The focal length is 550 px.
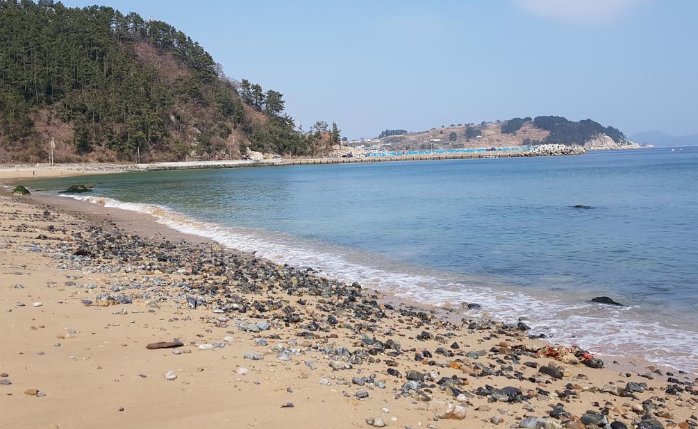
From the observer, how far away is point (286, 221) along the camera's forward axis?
28.3 meters

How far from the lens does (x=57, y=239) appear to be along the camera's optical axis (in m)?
18.0

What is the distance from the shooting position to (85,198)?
131 feet

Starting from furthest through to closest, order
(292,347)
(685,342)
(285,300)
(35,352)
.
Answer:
(285,300)
(685,342)
(292,347)
(35,352)

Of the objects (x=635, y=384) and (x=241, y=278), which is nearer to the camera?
(x=635, y=384)

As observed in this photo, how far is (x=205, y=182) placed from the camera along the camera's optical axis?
6513 cm

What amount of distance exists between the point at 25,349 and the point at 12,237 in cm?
1257

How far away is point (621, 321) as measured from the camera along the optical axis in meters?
10.5

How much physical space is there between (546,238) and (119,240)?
50.3 feet

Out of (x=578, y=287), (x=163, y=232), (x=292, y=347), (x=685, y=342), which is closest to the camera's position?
(x=292, y=347)

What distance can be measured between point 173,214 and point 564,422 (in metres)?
28.0

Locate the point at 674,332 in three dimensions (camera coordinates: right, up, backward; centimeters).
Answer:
(583, -212, -985)

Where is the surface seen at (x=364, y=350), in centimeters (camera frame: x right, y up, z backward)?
(23, -195, -792)

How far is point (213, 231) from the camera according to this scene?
23.8 meters

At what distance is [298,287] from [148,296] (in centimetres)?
335

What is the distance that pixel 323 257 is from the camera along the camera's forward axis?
17769 millimetres

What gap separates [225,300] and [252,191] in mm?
40532

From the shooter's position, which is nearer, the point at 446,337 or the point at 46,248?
the point at 446,337

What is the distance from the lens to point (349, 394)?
6144 millimetres

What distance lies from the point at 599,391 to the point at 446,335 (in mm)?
2789

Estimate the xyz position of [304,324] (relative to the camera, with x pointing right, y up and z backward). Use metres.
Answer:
(-0.75, -1.85, -9.34)

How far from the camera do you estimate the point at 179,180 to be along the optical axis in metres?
70.0

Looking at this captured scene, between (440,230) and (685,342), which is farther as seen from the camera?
(440,230)
